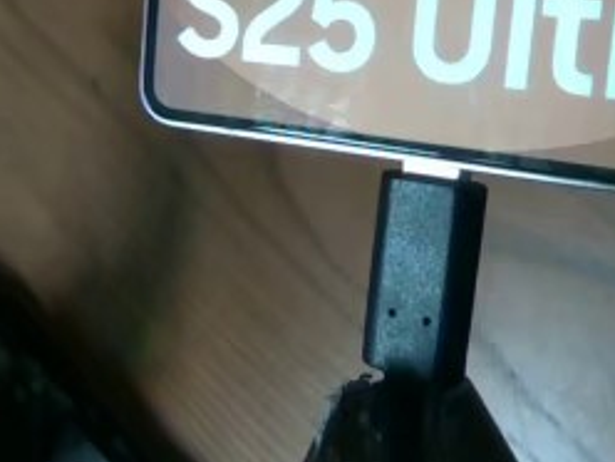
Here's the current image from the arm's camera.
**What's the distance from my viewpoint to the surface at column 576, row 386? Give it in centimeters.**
The depth is 29.5 cm.

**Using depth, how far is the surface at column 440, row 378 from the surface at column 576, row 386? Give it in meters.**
Looks like 0.226 m.

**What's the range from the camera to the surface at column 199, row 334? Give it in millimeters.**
Somewhere near 398 mm.

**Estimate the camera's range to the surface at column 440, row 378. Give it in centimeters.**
The surface at column 440, row 378 sits about 8.9 cm away.

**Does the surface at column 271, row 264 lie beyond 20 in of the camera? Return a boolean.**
False

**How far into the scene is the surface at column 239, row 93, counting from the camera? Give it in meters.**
Around 0.089 m.

